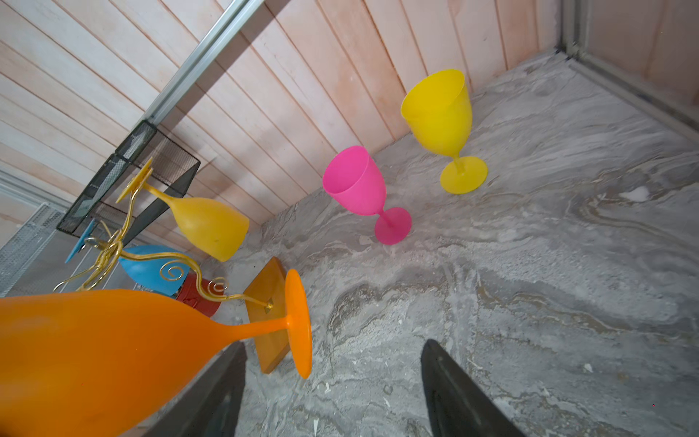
**Question:** Compare point (530, 323) with point (581, 32): which one is closer to the camera?
**Answer:** point (530, 323)

**Question:** In this image, is point (131, 399) over 20 centimeters away from the camera? (yes/no)
**Answer:** No.

**Question:** nearer the camera? point (388, 110) or point (489, 109)
**Answer:** point (489, 109)

**Question:** Guess how far point (104, 103) is from the lens. [centimetres] Digits only.
**Answer:** 53.2

